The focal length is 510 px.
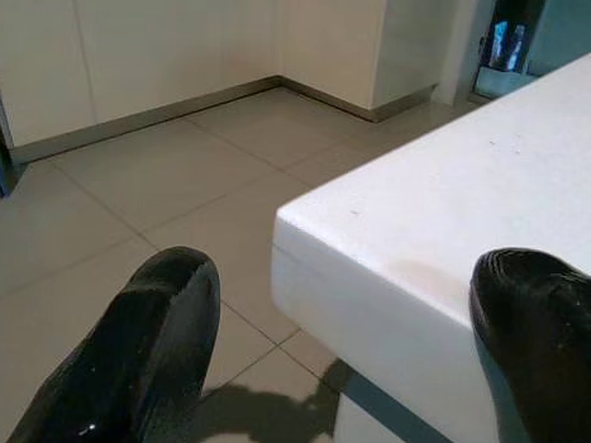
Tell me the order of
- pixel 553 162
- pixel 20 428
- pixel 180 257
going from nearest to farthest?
pixel 20 428
pixel 180 257
pixel 553 162

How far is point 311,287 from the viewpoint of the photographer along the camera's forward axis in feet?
0.512

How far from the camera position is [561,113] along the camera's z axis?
9.31 inches

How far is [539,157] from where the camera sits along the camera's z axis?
0.193m

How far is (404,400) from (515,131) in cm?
13.2

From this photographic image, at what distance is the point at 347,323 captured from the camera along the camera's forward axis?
0.147 meters

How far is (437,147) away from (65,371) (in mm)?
163

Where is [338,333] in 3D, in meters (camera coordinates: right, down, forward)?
(0.012, 0.033, 0.152)

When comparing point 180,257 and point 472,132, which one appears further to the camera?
point 472,132

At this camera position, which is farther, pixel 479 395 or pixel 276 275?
pixel 276 275

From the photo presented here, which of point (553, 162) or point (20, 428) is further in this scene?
point (553, 162)

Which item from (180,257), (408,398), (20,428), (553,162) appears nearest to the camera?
(20,428)

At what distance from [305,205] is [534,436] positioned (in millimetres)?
97

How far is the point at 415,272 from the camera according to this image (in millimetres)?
129

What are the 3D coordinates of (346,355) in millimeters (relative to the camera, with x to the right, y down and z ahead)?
(15, 40, 153)

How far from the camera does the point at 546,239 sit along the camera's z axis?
146 millimetres

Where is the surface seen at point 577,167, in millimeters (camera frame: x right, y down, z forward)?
(104, -20, 188)

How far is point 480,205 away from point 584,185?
0.149ft

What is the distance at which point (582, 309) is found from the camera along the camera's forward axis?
0.236ft

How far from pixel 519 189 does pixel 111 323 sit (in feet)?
0.472

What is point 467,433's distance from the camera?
0.116 m

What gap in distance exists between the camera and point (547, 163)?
7.42 inches
